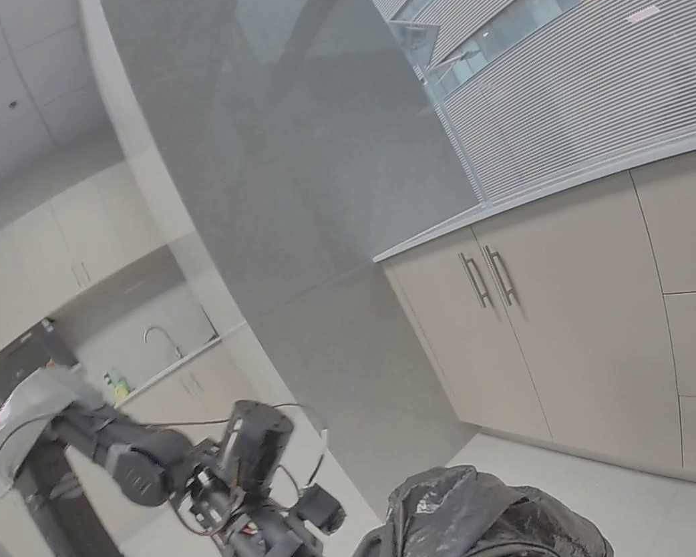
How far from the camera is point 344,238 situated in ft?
3.645

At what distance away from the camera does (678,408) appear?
46.5 cm

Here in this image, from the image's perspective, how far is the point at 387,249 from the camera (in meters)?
1.172

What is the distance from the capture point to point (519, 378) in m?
0.837

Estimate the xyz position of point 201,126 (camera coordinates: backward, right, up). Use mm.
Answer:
(-976, -430, 452)

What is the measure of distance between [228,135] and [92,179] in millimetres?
2072

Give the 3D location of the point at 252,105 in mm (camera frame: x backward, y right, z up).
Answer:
(-1050, -303, 541)

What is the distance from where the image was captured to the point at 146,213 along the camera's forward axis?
2.463 meters

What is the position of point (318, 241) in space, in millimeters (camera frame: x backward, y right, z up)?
(-1072, -89, 114)

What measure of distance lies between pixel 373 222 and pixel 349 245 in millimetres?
126

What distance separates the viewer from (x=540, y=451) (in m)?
0.931

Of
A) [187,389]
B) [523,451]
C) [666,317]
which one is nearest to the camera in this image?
[666,317]

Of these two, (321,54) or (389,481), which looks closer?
(389,481)

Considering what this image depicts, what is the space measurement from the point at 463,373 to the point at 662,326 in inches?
25.41

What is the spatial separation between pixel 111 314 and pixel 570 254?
2.940m

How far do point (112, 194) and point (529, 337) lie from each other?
283.8 centimetres

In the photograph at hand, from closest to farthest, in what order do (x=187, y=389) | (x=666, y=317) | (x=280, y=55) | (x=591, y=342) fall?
(x=666, y=317)
(x=591, y=342)
(x=280, y=55)
(x=187, y=389)

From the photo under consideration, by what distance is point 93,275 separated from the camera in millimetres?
2233

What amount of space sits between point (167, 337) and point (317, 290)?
6.831 feet

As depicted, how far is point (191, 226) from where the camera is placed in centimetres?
95.7

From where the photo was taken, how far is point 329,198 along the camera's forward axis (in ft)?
3.647

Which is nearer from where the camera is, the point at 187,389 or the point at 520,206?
the point at 520,206

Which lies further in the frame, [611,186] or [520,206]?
[520,206]
